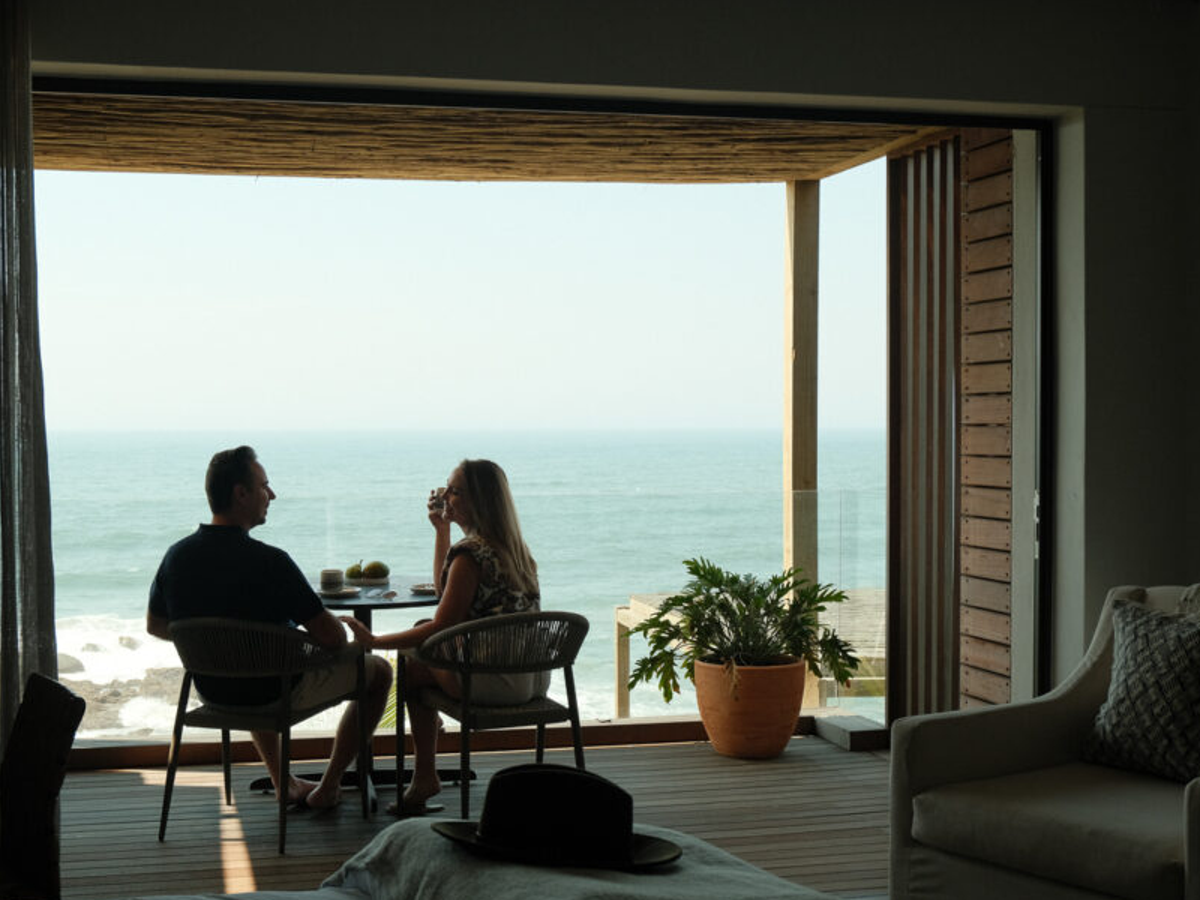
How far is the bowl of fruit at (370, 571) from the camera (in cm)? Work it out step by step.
Edge pixels: (344, 573), (390, 573)
Actual size ≈ 17.7 cm
Size in pixels = 390 − 344 = 46 px
Focal length ≈ 1310 px
Distance = focal length × actual size ÷ size in pixels = 1310 × 17.7 ÷ 46 = 504.1 cm
